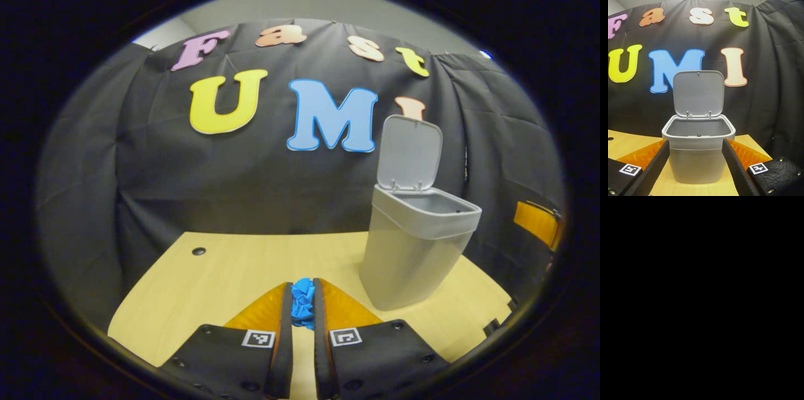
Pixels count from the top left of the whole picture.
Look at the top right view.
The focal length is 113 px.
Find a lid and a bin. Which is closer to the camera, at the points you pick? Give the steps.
Lid: pixel (698, 93), depth ≈ 42.8 cm
Bin: pixel (696, 161), depth ≈ 25.7 cm
Depths: 25.7 < 42.8
Answer: bin
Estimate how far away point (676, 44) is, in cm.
64.6
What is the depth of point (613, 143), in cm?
46.8
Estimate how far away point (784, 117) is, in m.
0.613
